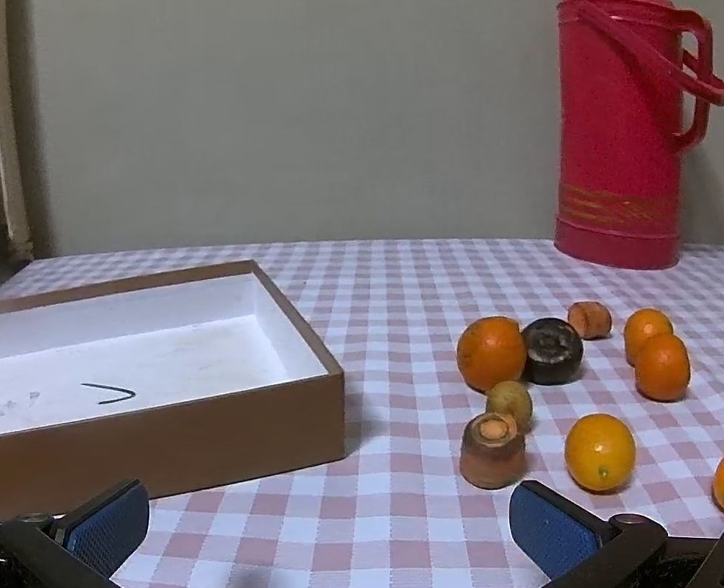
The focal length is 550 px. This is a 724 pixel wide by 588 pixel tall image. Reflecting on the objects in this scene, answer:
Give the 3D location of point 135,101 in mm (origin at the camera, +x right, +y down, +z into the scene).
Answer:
(-284, -253, 636)

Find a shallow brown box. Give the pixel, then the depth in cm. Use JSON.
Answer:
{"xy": [51, 388], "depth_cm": 30.9}

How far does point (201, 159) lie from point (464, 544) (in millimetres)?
585

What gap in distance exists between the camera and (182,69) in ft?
2.041

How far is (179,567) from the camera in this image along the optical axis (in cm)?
17.9

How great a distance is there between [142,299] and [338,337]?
5.79 inches

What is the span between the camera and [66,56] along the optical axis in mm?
616

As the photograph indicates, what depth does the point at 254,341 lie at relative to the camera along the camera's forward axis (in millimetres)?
372

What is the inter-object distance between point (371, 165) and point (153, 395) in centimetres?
42.7

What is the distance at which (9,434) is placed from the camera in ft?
0.602

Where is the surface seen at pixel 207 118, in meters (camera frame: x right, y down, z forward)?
(-0.187, -0.220, 0.640)

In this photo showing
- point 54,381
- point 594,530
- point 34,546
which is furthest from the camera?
point 54,381

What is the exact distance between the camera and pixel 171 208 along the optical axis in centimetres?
67.6

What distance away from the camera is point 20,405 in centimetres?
28.6

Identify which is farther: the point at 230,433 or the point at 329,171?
the point at 329,171

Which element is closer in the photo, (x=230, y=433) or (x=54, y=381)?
(x=230, y=433)

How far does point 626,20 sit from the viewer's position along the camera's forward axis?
0.451 meters

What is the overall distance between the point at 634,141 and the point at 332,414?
43.4cm
